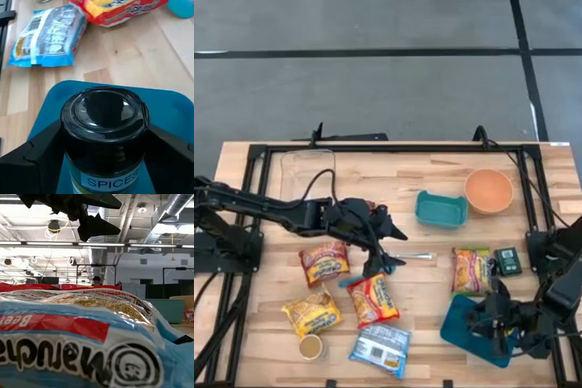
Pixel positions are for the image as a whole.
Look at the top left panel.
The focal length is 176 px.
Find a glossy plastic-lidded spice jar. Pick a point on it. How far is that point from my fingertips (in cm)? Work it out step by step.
Where the fingertips would meet: pixel (103, 127), depth: about 10.9 cm
Glossy plastic-lidded spice jar: pixel (102, 129), depth: about 7.7 cm
Ahead = object depth - fingertip depth = 7.7 - 10.9 = -3.2 cm
Right of the fingertips: about -0.4 cm
Down from the fingertips: about -0.5 cm
Distance = sqrt(ahead^2 + right^2 + down^2) = sqrt((-3.2)^2 + (-0.4)^2 + (-0.5)^2) = 3.3 cm
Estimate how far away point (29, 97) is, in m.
0.261
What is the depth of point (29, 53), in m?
0.265
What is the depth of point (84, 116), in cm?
8.4
